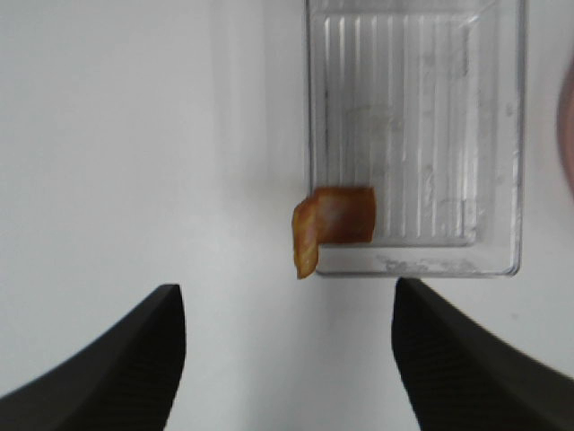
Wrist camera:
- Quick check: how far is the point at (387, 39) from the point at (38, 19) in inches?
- ~9.6 inches
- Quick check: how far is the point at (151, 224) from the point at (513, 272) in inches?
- ~10.7 inches
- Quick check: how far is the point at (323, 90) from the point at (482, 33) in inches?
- ~4.7 inches
